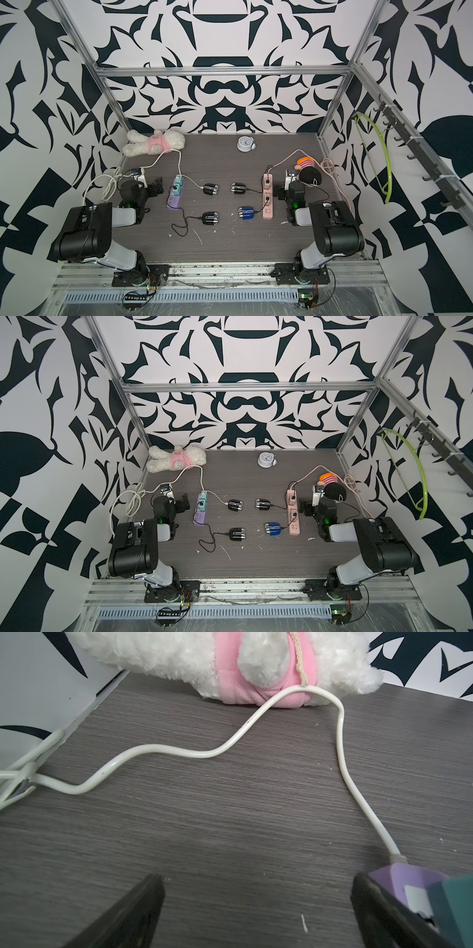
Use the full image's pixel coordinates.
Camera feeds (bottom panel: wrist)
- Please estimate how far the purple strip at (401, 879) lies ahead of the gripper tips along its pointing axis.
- Approx. 1.1 inches
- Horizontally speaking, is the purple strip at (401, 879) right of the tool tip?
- Yes
